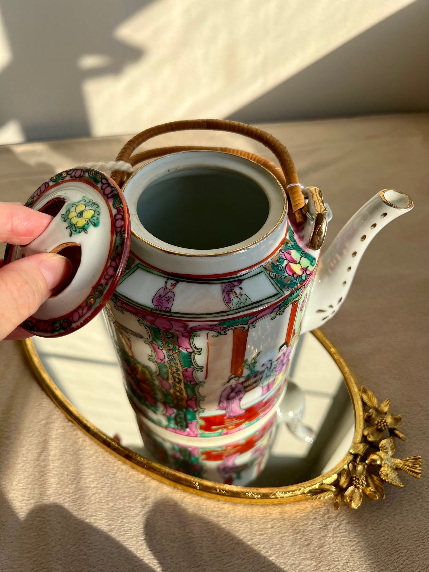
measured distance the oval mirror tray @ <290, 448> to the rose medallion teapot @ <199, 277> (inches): 6.1
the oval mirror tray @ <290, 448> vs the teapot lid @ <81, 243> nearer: teapot lid
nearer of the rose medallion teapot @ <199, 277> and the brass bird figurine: rose medallion teapot
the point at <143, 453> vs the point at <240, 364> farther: point at <143, 453>
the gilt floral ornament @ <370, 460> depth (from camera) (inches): 14.6
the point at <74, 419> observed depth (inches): 16.0
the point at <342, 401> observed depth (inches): 16.2
